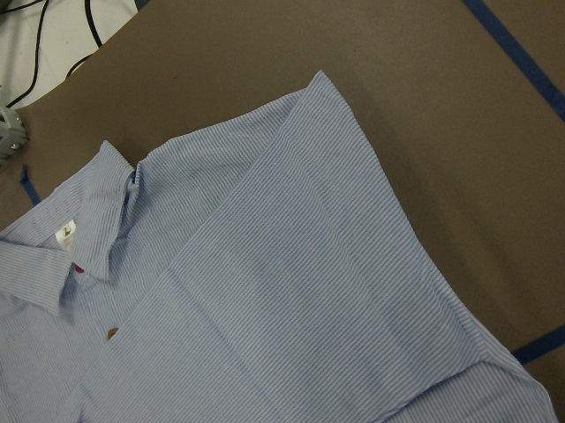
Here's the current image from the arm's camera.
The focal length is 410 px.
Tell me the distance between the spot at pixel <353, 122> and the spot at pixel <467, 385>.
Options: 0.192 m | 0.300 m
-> 0.192 m
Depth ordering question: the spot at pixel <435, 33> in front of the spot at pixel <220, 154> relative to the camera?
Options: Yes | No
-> Yes
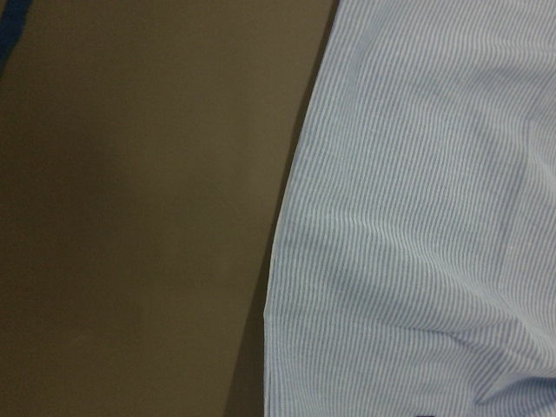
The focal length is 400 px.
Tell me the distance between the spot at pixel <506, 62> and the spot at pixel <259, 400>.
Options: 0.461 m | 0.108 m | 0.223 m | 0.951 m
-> 0.223 m
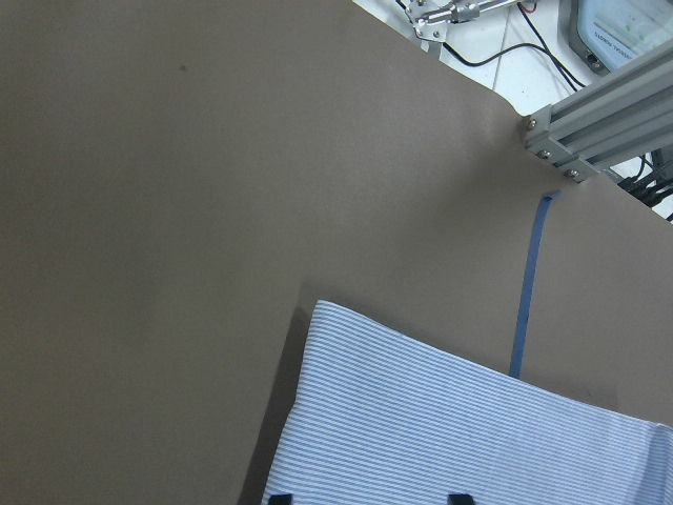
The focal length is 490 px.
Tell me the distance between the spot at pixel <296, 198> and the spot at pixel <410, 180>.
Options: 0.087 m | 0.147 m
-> 0.087 m
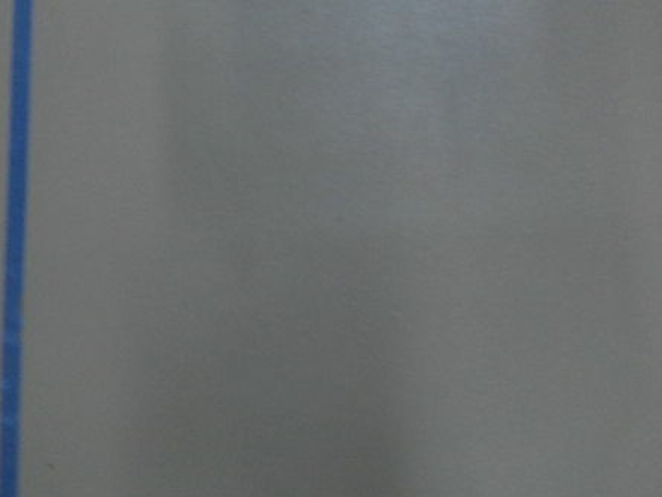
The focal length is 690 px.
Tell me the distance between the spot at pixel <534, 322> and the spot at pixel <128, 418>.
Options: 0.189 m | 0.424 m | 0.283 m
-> 0.189 m
